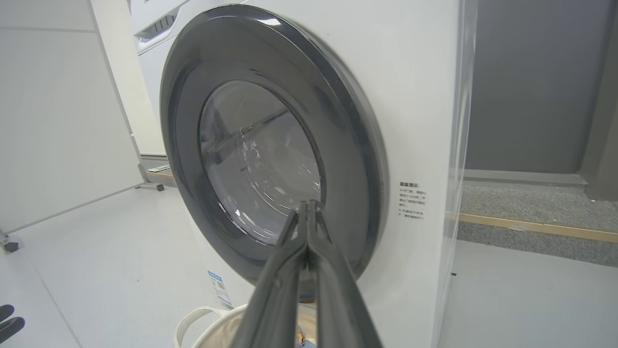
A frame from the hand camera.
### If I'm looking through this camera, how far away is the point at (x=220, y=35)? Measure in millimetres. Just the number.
342

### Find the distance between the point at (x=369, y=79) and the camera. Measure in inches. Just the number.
11.1

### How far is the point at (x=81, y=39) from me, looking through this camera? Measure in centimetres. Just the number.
149.4

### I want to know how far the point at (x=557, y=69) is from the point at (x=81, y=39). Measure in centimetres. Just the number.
252.5

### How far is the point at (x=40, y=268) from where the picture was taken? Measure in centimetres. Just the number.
109.5

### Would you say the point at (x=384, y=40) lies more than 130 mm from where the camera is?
yes

